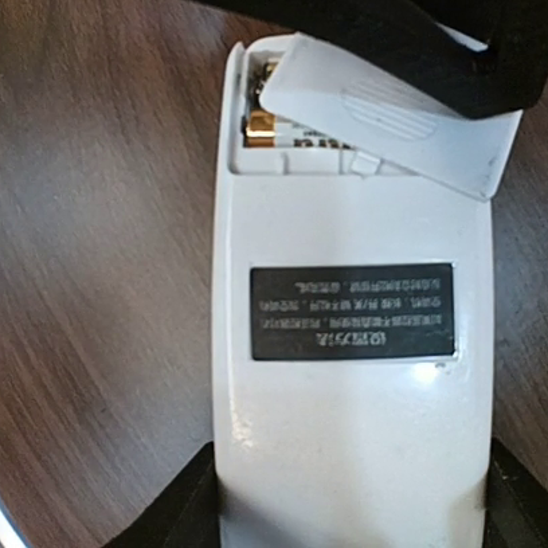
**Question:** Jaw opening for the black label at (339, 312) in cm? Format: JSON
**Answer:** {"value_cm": 1.6}

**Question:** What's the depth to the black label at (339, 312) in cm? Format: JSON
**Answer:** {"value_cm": 8.1}

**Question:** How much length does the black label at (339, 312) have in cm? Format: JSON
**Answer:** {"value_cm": 3.7}

